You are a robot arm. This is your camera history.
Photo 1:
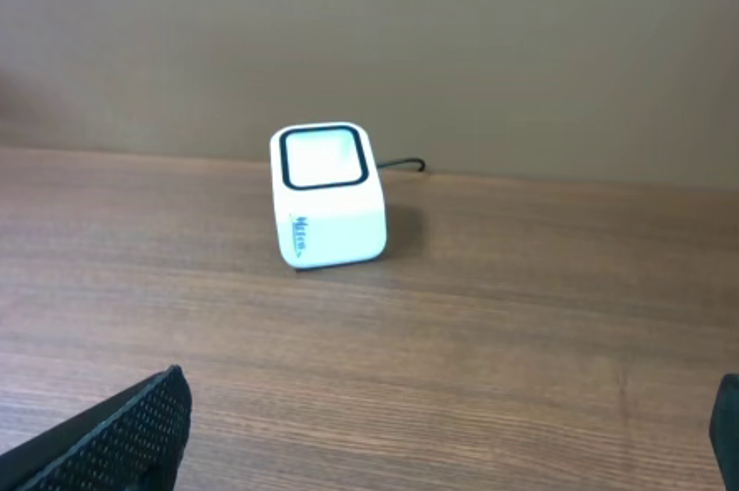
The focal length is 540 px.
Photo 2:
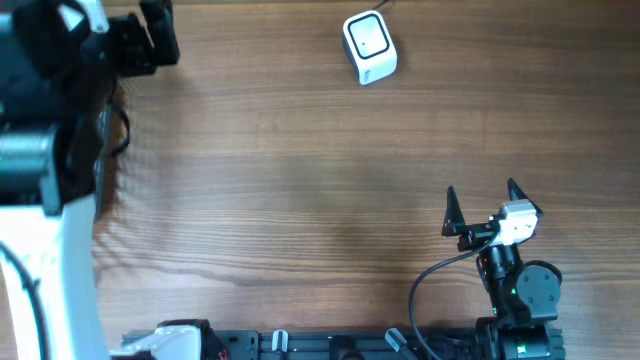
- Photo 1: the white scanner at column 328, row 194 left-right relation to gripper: left
